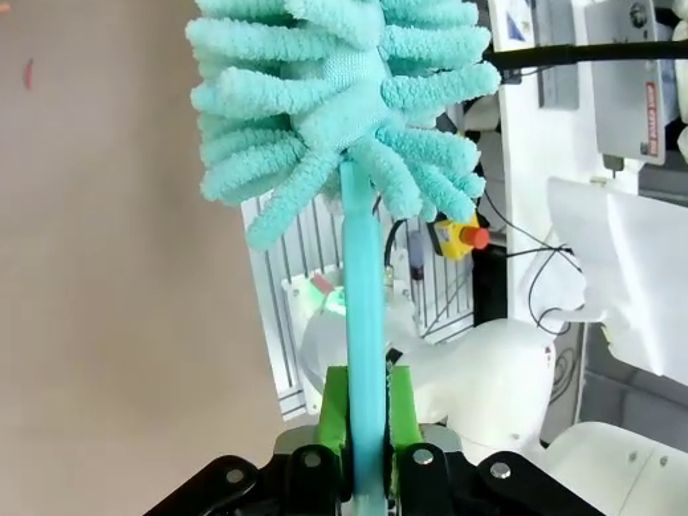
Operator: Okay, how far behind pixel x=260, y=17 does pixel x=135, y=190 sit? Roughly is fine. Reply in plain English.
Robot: My estimate is 347mm.
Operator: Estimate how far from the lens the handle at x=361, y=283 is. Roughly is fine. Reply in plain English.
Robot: 110mm, roughly.
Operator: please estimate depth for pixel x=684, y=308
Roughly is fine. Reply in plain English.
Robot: That's 654mm.
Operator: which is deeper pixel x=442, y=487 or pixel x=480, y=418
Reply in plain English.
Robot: Pixel x=480, y=418, it's more distant.
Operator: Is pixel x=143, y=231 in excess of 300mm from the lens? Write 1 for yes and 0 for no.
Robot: 1
